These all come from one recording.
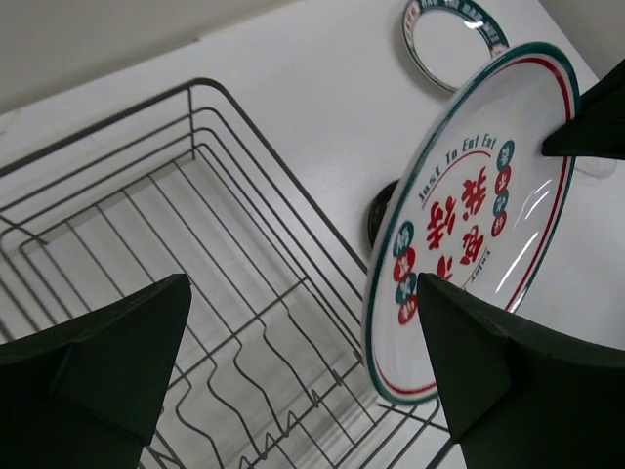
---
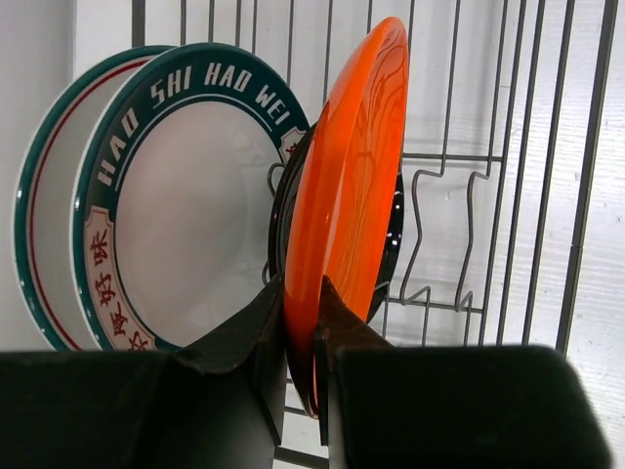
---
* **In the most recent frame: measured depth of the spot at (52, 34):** 0.395 m
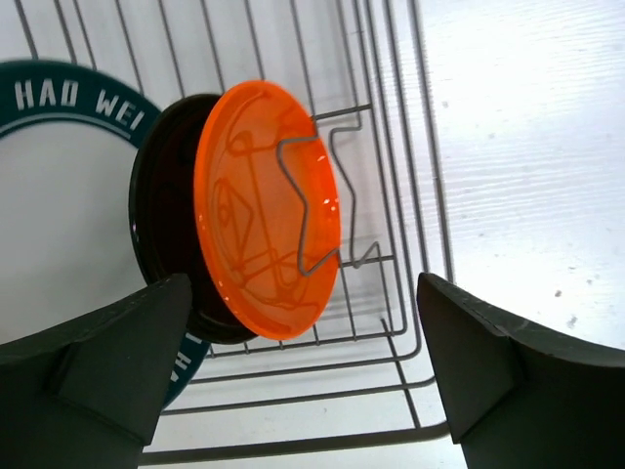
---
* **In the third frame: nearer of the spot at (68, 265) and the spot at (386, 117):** The spot at (68, 265)
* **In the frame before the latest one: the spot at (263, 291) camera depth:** 0.120 m
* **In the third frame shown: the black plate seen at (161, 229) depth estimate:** 0.186 m
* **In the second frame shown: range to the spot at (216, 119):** 0.220 m
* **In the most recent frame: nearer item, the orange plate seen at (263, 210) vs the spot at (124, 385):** The spot at (124, 385)
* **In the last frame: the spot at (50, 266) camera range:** 0.196 m
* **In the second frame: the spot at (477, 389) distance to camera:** 0.032 m
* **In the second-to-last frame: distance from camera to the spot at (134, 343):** 0.179 m
